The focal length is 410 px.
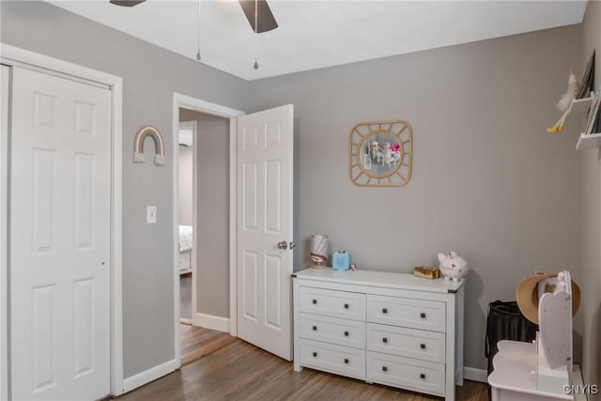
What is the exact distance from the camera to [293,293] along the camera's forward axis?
10.9 ft

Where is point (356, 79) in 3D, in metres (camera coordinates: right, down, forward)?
(0.47, -1.02, 3.49)

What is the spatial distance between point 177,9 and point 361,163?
70.7 inches

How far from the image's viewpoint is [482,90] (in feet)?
9.84

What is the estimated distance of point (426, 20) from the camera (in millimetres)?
2652

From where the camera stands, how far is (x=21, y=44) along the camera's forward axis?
2.28m

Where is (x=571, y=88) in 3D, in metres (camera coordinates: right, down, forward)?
(1.43, -0.59, 2.18)

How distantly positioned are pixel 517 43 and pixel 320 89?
1549 mm

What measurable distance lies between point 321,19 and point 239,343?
2834 millimetres

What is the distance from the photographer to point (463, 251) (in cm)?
306

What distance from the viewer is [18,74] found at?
2279 mm

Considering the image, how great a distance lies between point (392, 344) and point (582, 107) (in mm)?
1856

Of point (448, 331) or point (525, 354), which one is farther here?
point (448, 331)

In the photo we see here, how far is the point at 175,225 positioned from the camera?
3.22 m

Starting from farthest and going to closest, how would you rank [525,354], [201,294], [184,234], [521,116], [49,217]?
1. [184,234]
2. [201,294]
3. [521,116]
4. [49,217]
5. [525,354]

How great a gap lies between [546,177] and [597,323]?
4.00 ft

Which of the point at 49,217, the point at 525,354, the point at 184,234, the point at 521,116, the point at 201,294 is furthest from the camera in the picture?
the point at 184,234

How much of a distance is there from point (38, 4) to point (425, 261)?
10.0ft

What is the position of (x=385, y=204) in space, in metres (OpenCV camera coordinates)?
(0.69, 0.03, 3.37)

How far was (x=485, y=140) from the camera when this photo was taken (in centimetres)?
299

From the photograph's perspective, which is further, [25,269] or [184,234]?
[184,234]

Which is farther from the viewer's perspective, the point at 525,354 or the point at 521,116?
the point at 521,116

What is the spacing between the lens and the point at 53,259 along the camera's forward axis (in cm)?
247
